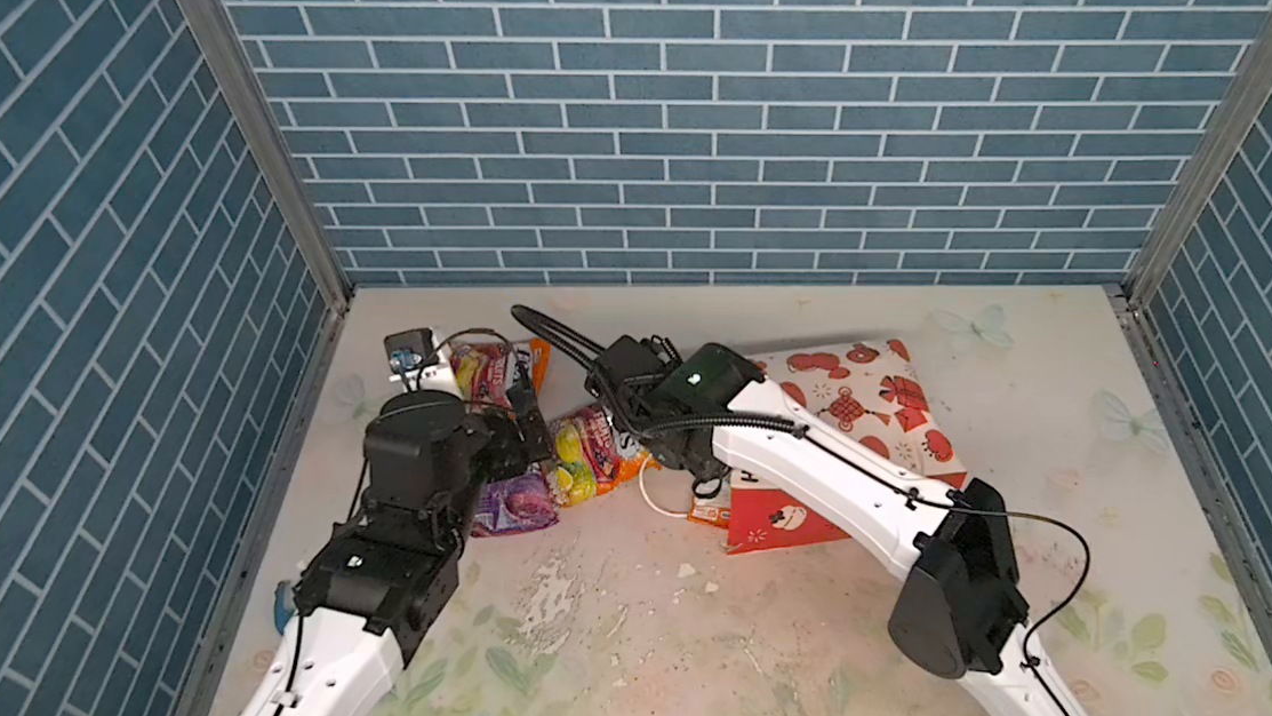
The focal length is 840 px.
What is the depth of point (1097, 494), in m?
1.029
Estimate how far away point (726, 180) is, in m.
1.137
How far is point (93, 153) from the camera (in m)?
0.785
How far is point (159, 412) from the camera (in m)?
0.879
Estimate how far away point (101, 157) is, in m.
0.798
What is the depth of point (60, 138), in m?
0.744
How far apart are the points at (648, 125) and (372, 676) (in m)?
0.762
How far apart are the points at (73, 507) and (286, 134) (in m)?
0.538
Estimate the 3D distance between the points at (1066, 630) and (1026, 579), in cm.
6.8
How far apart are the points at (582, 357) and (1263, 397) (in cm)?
82.9
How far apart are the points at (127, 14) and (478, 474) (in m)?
0.611
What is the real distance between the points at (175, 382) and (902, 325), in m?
0.916
